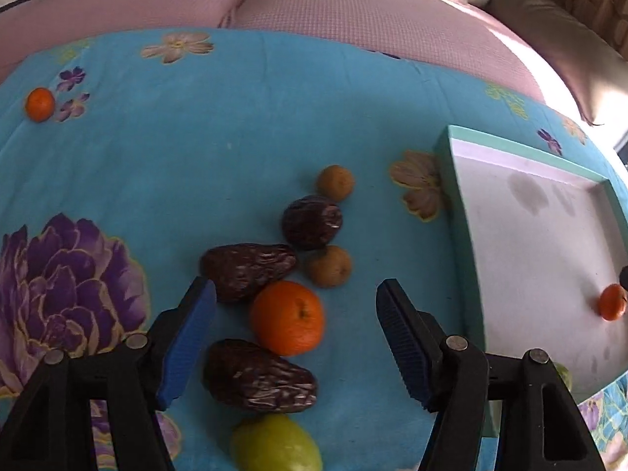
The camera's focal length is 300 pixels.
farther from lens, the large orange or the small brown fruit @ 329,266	The small brown fruit.
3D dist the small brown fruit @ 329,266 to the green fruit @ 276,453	10 cm.
